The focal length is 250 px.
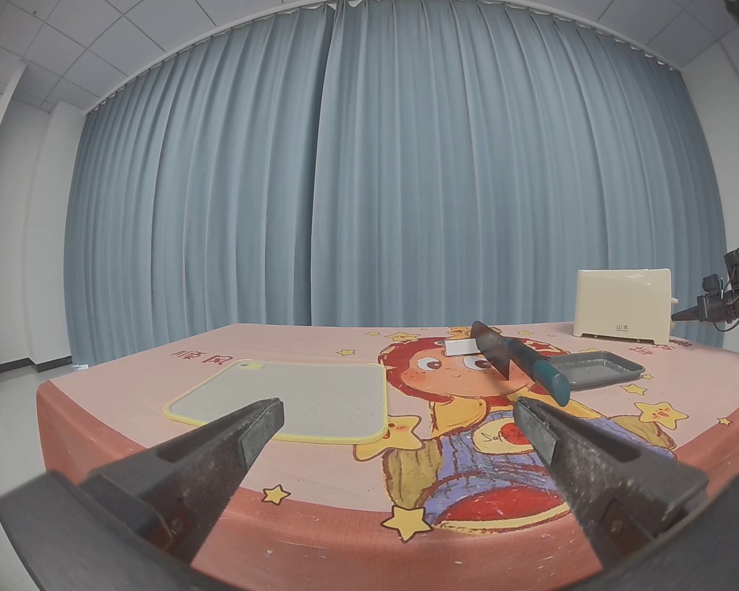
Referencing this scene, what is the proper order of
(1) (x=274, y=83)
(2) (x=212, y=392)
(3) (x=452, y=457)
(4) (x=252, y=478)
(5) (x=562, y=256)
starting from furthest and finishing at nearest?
(1) (x=274, y=83), (5) (x=562, y=256), (2) (x=212, y=392), (3) (x=452, y=457), (4) (x=252, y=478)

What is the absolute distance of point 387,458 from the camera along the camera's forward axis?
18.4cm

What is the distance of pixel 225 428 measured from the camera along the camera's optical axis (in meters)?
0.069

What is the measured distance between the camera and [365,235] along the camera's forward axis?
1.172 metres

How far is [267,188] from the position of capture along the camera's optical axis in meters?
1.188

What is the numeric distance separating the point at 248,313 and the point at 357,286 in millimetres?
626

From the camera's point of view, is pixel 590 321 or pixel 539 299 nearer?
pixel 590 321

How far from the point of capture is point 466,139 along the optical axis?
1.060 metres

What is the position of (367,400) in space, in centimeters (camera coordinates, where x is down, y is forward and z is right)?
(12.3, 28.0, -0.3)

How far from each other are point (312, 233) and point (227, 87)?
124.7cm

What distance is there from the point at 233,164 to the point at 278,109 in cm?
40.4

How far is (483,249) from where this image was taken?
1.086 m

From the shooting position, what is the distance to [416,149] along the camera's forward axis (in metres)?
1.098

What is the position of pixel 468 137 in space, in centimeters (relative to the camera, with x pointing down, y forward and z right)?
(-79.6, 105.7, 49.0)

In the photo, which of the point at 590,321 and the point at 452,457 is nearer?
the point at 452,457

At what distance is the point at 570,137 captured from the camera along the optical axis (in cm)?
95.3

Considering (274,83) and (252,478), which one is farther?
(274,83)

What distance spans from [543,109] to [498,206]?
26.98 inches

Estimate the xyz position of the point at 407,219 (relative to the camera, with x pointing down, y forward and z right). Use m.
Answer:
(-0.357, 1.130, 0.178)

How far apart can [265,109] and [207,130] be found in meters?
0.433

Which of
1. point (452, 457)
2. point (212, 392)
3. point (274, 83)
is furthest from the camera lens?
point (274, 83)

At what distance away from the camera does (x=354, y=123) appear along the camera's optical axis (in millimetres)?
1115

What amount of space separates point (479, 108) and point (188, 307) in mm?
2003
